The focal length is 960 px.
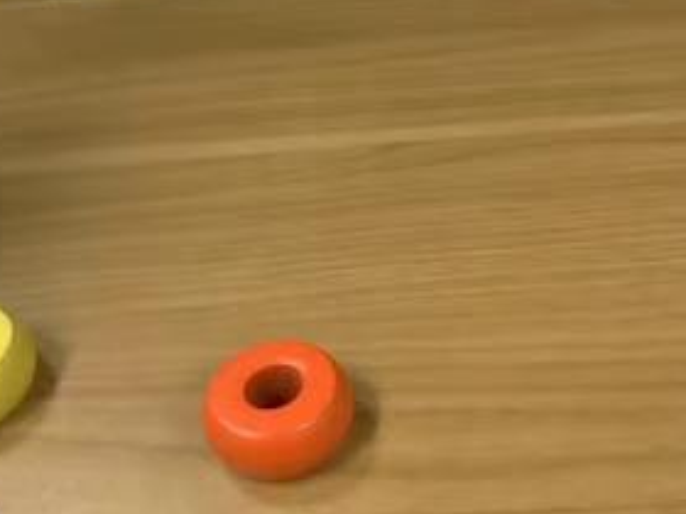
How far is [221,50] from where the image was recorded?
502 mm

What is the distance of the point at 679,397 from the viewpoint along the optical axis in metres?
0.282

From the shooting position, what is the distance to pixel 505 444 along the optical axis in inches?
11.02

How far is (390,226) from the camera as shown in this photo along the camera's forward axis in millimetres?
368

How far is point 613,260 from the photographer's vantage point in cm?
33.3

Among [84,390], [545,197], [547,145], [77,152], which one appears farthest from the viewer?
[77,152]

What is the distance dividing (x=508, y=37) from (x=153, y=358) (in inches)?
9.80

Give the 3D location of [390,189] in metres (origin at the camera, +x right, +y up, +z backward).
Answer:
(0.020, 0.027, -0.385)

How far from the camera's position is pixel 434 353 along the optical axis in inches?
12.32

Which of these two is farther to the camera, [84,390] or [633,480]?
[84,390]

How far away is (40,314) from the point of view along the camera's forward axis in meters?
0.358

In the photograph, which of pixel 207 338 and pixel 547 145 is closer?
pixel 207 338

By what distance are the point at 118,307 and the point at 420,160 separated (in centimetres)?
13.4

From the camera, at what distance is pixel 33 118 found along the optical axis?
47.1 cm

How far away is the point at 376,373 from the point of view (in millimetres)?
310

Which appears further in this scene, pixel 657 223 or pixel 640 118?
pixel 640 118

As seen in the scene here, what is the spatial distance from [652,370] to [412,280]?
0.092 m

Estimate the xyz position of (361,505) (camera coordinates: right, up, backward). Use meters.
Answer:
(0.006, -0.070, -0.273)

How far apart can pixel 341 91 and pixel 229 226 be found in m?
0.104

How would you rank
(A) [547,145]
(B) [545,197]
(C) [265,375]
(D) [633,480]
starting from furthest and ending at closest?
(A) [547,145], (B) [545,197], (C) [265,375], (D) [633,480]

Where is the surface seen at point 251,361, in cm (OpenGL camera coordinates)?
(-2.7, -3.1, -29.5)

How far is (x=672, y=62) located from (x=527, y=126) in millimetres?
86

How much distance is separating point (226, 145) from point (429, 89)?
97 millimetres
